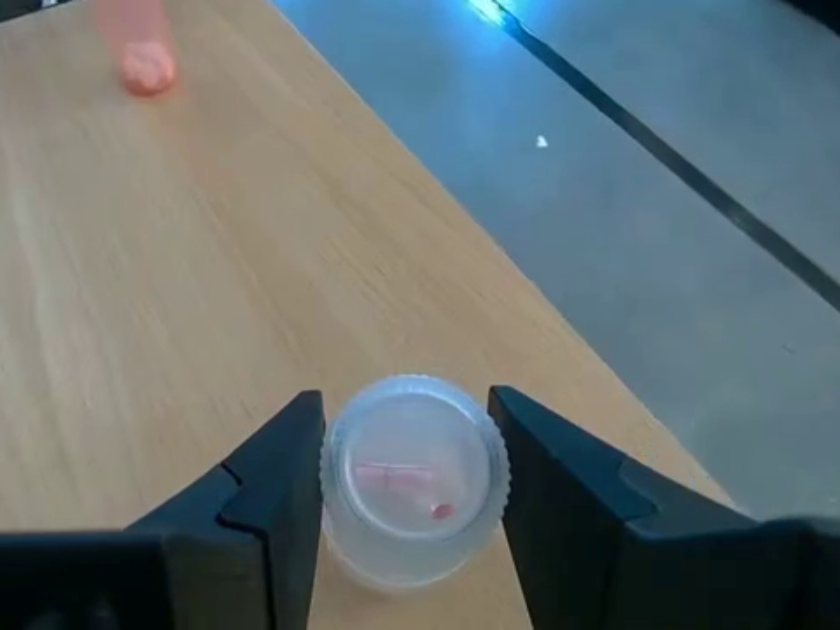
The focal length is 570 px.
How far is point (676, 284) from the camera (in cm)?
134.0
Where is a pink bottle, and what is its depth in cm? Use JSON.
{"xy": [137, 46], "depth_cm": 20.4}
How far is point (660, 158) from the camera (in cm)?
157.7
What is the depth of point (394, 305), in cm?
17.8
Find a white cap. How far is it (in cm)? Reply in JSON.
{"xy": [412, 452], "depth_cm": 9.2}
